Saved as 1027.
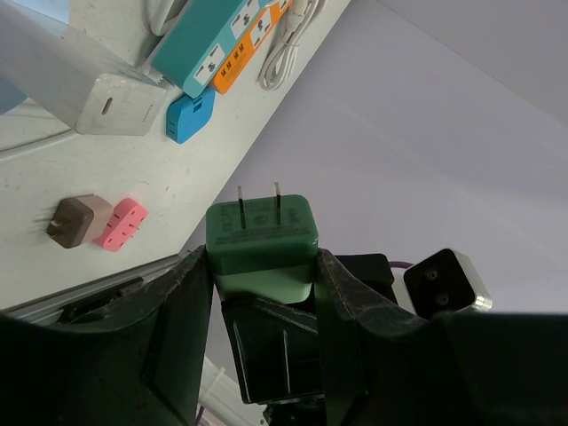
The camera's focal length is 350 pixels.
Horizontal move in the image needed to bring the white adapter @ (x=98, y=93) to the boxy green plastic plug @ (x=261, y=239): right.
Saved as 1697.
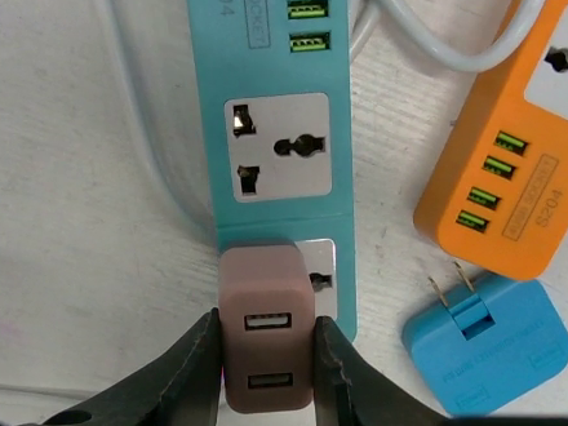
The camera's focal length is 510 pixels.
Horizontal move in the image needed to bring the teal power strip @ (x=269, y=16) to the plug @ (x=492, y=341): right.
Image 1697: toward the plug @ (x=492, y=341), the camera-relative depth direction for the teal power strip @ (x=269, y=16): farther
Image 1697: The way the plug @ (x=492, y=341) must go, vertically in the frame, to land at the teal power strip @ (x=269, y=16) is up.
